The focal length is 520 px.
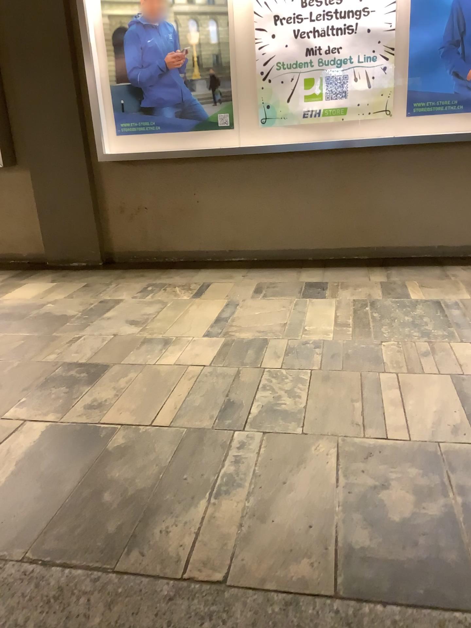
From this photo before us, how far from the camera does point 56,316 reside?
9.23ft

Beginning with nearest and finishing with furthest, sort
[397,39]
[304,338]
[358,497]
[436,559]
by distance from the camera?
[436,559]
[358,497]
[304,338]
[397,39]

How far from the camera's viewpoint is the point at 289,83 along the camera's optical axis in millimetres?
3314

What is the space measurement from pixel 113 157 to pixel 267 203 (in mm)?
1141

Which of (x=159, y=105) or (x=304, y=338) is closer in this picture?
(x=304, y=338)

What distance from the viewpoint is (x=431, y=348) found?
213 centimetres

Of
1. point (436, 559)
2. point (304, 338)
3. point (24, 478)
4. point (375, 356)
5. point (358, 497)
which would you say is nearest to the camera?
point (436, 559)

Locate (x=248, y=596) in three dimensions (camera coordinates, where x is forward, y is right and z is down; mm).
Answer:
(1050, 27, 581)

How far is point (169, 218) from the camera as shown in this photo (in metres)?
3.82

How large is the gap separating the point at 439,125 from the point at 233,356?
6.75ft

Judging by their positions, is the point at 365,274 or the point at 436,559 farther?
the point at 365,274

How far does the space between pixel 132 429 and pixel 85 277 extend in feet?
7.23

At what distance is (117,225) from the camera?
3.91m

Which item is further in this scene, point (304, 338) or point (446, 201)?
point (446, 201)

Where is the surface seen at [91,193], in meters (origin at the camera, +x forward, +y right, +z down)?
(3.84, -1.06, -0.83)

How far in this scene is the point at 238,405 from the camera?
1784 mm

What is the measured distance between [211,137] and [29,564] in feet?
9.59

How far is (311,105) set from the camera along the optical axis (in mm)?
3334

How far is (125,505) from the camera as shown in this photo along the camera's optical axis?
1324 millimetres

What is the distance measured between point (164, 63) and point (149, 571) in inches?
124

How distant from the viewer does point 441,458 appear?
56.3 inches

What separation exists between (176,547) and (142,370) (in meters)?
0.99

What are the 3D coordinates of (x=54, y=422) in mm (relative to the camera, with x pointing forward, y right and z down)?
(1753, -605, 385)
